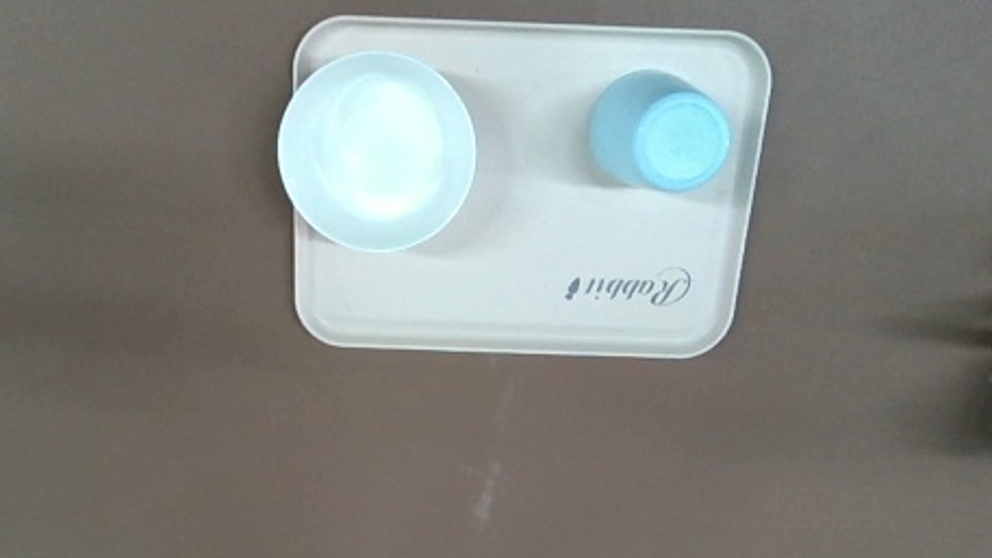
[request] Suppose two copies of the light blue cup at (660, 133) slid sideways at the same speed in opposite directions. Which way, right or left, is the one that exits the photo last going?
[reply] left
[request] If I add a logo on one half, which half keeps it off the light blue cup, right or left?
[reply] left
